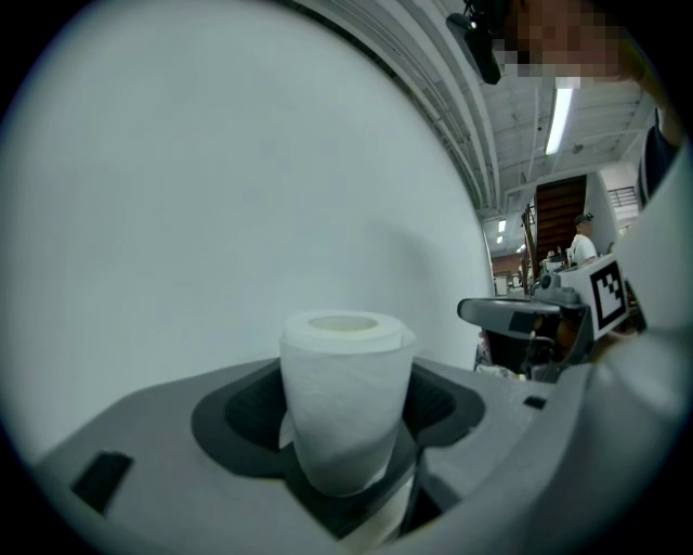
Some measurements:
| true distance the surface at [278, 203] to the surface at [205, 223] | 6.1 cm |
| less depth (the surface at [205, 223] vs the surface at [488, 191]) | the surface at [205, 223] |
| farther from viewpoint the surface at [206, 297] vs the surface at [249, 260] | the surface at [249, 260] |
| measured depth of the surface at [288, 268] | 12.6 cm |
| d(the surface at [488, 191], the surface at [249, 260]) | 340.6 cm |
